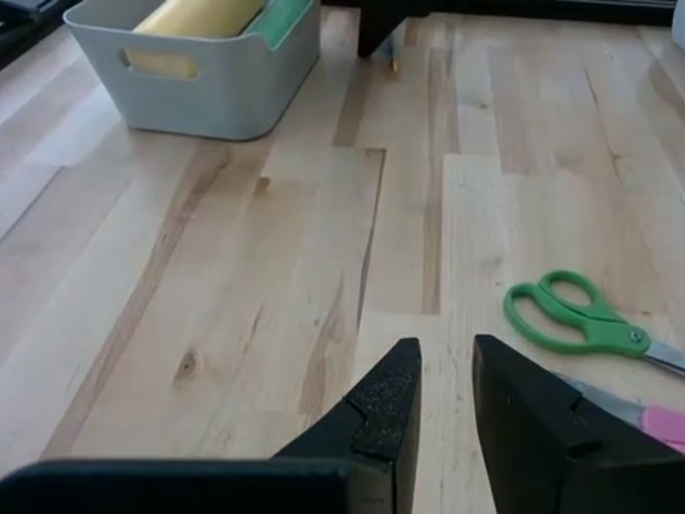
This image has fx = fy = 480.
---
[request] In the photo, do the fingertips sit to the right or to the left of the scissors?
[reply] left
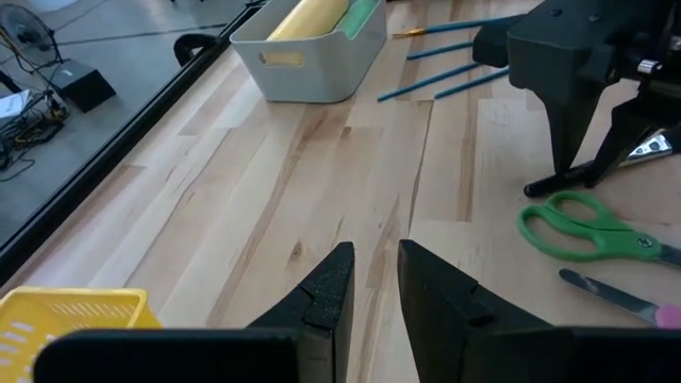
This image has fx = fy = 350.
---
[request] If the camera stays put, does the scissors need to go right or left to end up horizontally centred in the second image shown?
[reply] left
